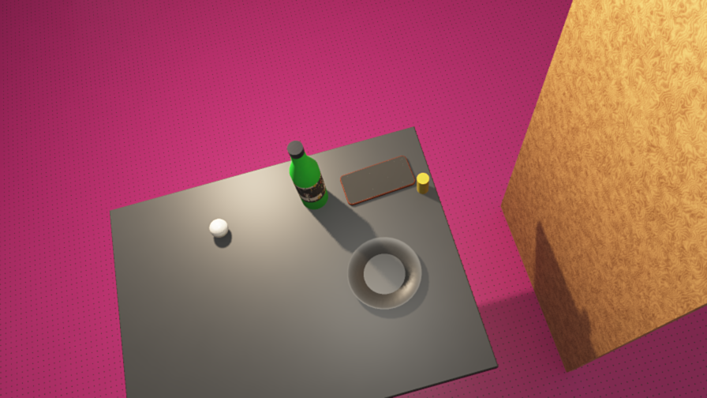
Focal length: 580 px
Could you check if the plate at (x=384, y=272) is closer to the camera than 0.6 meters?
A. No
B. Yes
A
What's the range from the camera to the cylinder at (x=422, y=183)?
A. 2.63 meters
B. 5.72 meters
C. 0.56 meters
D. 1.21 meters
D
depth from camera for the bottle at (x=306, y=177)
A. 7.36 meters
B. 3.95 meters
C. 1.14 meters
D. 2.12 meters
C
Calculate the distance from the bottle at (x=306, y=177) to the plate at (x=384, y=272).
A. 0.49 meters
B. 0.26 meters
B
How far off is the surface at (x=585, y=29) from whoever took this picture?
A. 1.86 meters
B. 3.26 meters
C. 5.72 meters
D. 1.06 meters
D
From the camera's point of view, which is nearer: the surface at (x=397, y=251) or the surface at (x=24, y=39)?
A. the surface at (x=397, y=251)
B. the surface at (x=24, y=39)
A
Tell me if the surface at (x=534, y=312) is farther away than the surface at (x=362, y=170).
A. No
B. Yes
B
